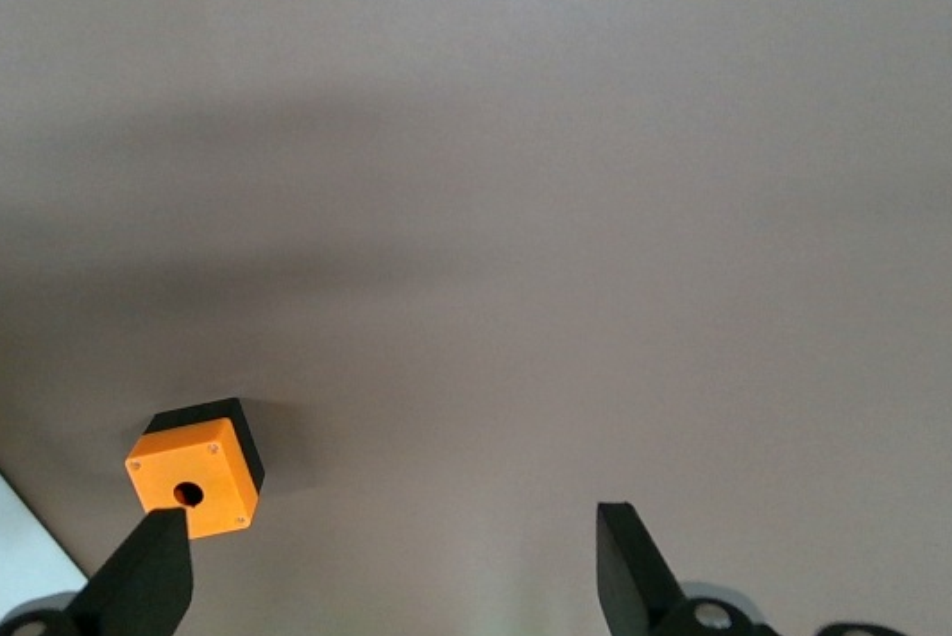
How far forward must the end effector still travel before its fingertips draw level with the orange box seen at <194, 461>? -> about 324 millimeters
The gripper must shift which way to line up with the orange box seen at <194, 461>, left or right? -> left
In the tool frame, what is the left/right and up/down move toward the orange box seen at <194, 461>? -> left: 163 millimeters, down: 122 millimeters
